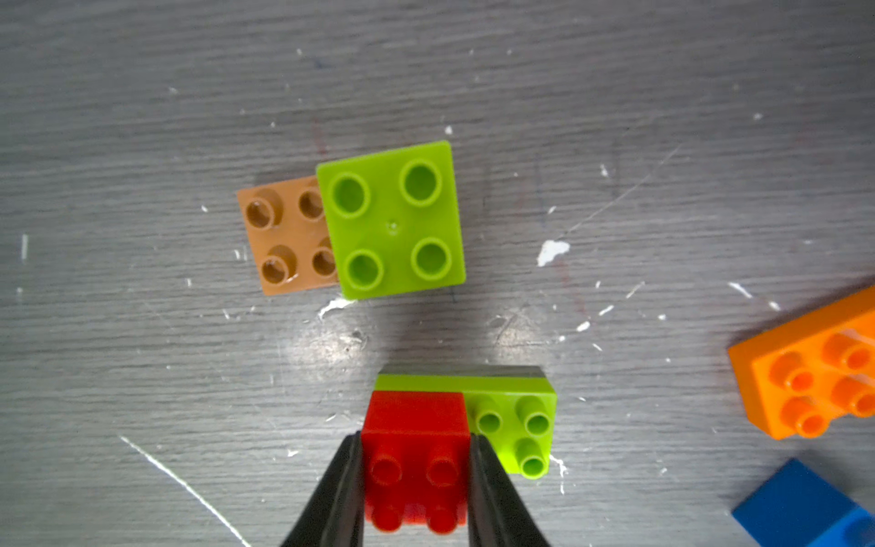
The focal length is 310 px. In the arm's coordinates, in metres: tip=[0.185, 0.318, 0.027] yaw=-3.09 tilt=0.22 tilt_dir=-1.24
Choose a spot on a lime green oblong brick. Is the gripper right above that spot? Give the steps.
Lime green oblong brick: pixel (514, 416)
Spot straight below the gripper: (428, 449)
Offset right in the image ≈ 0.027 m
Offset up in the image ≈ 0.006 m
Image right, in the arm's axes = (cos(yaw), sin(yaw)) = (cos(-3.09), sin(-3.09)) = (-0.999, -0.052)
Image up, in the arm's axes = (-sin(yaw), cos(yaw)) = (0.052, -0.999)
Move = offset right * image right + offset up * image up = 0.027 * (-0.999, -0.052) + 0.006 * (0.052, -0.999) = (-0.027, -0.007) m
Target = tip + move = (0.185, 0.318) + (-0.027, -0.007) = (0.158, 0.311) m
Distance to move = sqrt((-0.027)^2 + (-0.007)^2) = 0.028 m
Lined up (within 0.02 m)? 0.028 >= 0.02, so no
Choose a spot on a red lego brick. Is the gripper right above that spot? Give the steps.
Red lego brick: pixel (416, 426)
Spot straight below the gripper: (428, 449)
Offset right in the image ≈ -0.003 m
Offset up in the image ≈ 0.012 m
Image right, in the arm's axes = (cos(yaw), sin(yaw)) = (cos(-3.09), sin(-3.09)) = (-0.999, -0.052)
Image up, in the arm's axes = (-sin(yaw), cos(yaw)) = (0.052, -0.999)
Move = offset right * image right + offset up * image up = -0.003 * (-0.999, -0.052) + 0.012 * (0.052, -0.999) = (0.004, -0.012) m
Target = tip + move = (0.185, 0.318) + (0.004, -0.012) = (0.189, 0.306) m
Distance to move = sqrt(0.004^2 + (-0.012)^2) = 0.013 m
Lined up (within 0.02 m)? 0.013 < 0.02, so yes
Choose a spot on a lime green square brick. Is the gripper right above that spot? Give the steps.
Lime green square brick: pixel (391, 220)
Spot straight below the gripper: (428, 449)
Offset right in the image ≈ -0.009 m
Offset up in the image ≈ 0.067 m
Image right, in the arm's axes = (cos(yaw), sin(yaw)) = (cos(-3.09), sin(-3.09)) = (-0.999, -0.052)
Image up, in the arm's axes = (-sin(yaw), cos(yaw)) = (0.052, -0.999)
Move = offset right * image right + offset up * image up = -0.009 * (-0.999, -0.052) + 0.067 * (0.052, -0.999) = (0.012, -0.066) m
Target = tip + move = (0.185, 0.318) + (0.012, -0.066) = (0.197, 0.252) m
Distance to move = sqrt(0.012^2 + (-0.066)^2) = 0.067 m
Lined up (within 0.02 m)? 0.067 >= 0.02, so no
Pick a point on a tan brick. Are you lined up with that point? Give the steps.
Tan brick: pixel (284, 237)
Spot straight below the gripper: (428, 449)
Offset right in the image ≈ -0.044 m
Offset up in the image ≈ 0.060 m
Image right, in the arm's axes = (cos(yaw), sin(yaw)) = (cos(-3.09), sin(-3.09)) = (-0.999, -0.052)
Image up, in the arm's axes = (-sin(yaw), cos(yaw)) = (0.052, -0.999)
Move = offset right * image right + offset up * image up = -0.044 * (-0.999, -0.052) + 0.060 * (0.052, -0.999) = (0.047, -0.058) m
Target = tip + move = (0.185, 0.318) + (0.047, -0.058) = (0.232, 0.260) m
Distance to move = sqrt(0.047^2 + (-0.058)^2) = 0.075 m
Lined up (within 0.02 m)? 0.075 >= 0.02, so no
